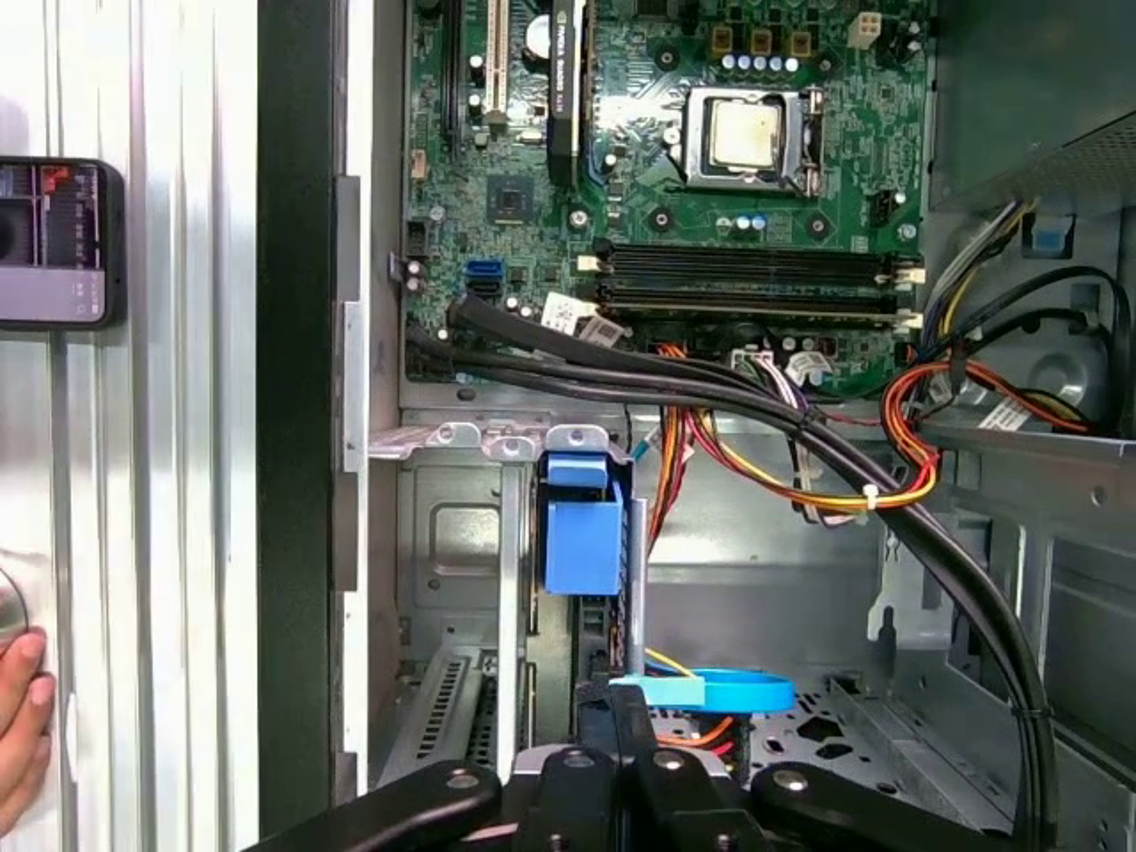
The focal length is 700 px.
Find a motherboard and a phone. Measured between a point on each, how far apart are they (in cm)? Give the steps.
Motherboard: at (693, 173), depth: about 32.6 cm
Phone: at (61, 205), depth: about 32.5 cm
Gap across the image: about 29.6 cm
Depth gap = 32.6 - 32.5 = 0.1 cm
Straight-line distance = sqrt(gap across the image^2 + depth gap^2) = sqrt(29.6^2 + 0.1^2) = 29.6 cm
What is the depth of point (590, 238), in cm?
33.0
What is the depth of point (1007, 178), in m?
0.291
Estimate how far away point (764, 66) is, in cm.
32.3
